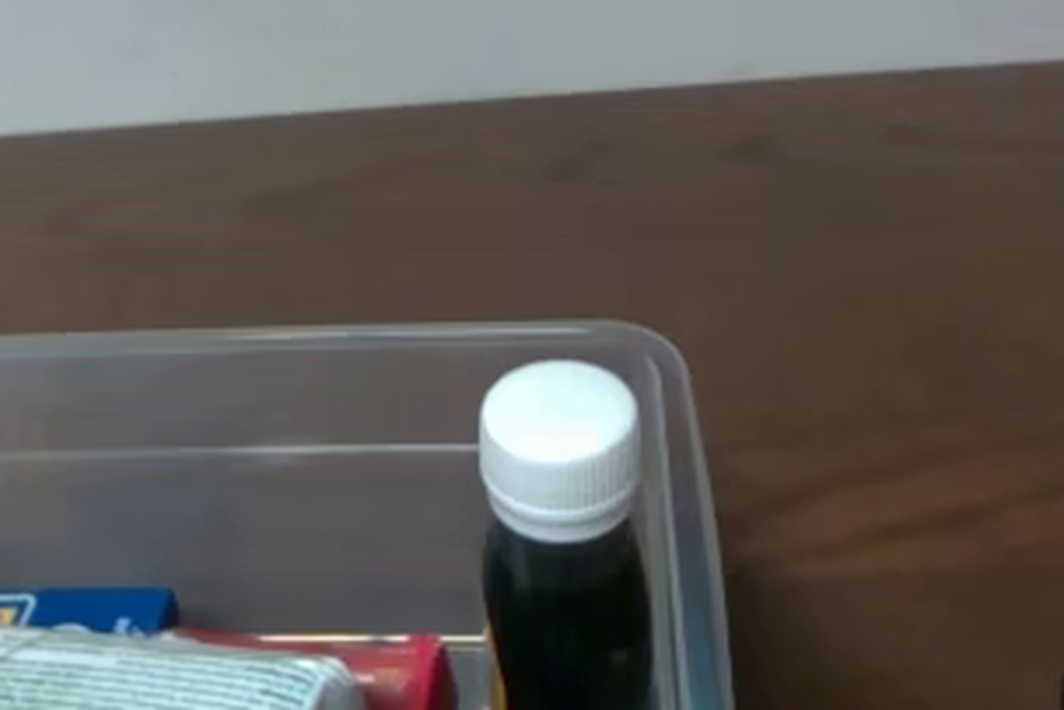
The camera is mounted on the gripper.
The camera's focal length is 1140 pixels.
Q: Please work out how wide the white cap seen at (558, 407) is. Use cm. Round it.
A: 3 centimeters
